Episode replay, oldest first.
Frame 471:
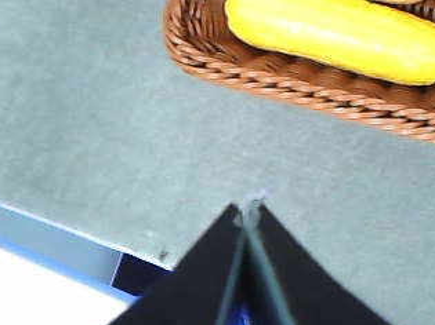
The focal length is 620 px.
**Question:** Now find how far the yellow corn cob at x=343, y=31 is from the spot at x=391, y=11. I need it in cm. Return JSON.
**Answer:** {"value_cm": 2.7}

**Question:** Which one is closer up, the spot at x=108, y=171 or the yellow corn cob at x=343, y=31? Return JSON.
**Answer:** {"value": "yellow corn cob at x=343, y=31"}

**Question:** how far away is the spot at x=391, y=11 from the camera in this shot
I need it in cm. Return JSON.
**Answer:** {"value_cm": 31.4}

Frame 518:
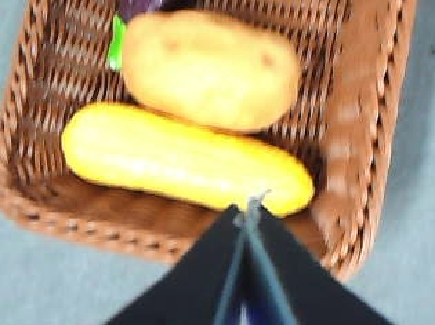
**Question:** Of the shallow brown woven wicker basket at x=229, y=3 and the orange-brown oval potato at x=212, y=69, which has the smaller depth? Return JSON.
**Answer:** {"value": "orange-brown oval potato"}

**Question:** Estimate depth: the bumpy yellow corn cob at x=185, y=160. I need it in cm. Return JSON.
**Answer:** {"value_cm": 30.9}

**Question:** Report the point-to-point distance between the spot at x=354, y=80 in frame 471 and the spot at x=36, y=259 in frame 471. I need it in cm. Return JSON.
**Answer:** {"value_cm": 24.3}

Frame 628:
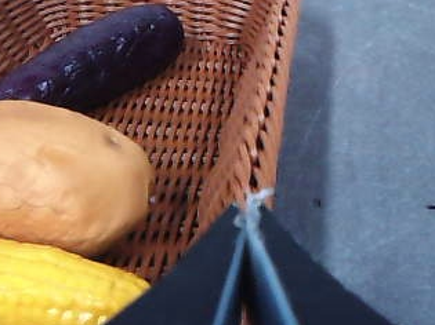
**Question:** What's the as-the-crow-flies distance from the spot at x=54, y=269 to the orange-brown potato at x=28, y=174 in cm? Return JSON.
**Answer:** {"value_cm": 3.6}

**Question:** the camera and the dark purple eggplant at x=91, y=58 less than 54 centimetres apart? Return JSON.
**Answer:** {"value": true}

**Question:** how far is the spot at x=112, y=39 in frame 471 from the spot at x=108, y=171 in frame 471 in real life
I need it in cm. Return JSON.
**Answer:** {"value_cm": 9.0}

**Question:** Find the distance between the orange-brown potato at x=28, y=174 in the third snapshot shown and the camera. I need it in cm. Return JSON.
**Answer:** {"value_cm": 22.3}

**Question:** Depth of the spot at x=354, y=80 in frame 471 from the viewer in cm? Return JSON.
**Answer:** {"value_cm": 32.3}

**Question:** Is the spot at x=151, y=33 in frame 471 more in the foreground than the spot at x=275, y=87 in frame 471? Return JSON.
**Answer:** {"value": false}

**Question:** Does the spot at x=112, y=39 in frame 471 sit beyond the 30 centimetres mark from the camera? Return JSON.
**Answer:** {"value": true}

